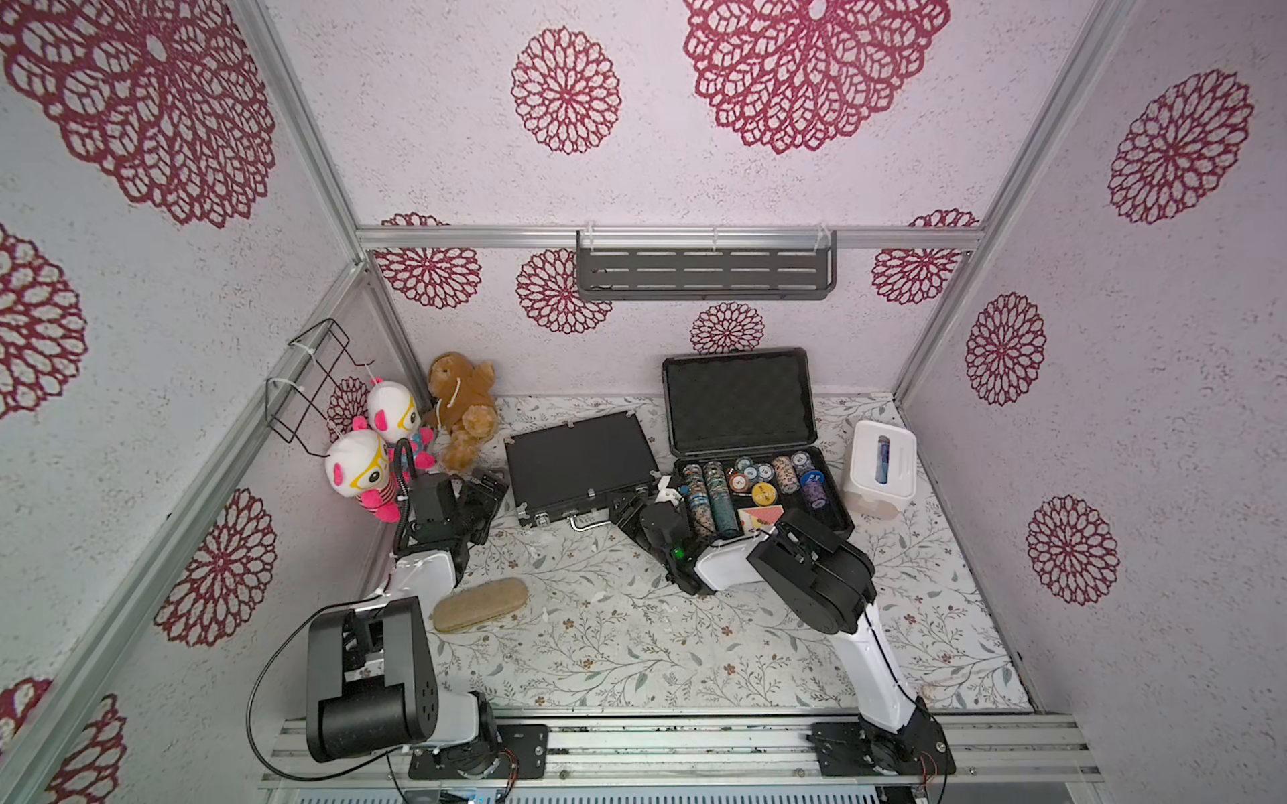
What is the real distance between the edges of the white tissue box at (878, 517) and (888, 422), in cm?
21.2
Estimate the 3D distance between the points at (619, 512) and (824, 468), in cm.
45.6
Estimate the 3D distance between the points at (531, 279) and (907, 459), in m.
0.855
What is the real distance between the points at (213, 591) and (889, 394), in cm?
137.6
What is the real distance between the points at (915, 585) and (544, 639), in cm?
69.0
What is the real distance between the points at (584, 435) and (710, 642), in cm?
49.6
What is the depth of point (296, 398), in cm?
76.5
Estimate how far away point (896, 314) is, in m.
1.112
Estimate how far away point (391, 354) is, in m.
1.125
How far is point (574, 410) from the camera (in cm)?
122.0
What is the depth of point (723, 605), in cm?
90.6
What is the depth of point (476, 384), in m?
1.120
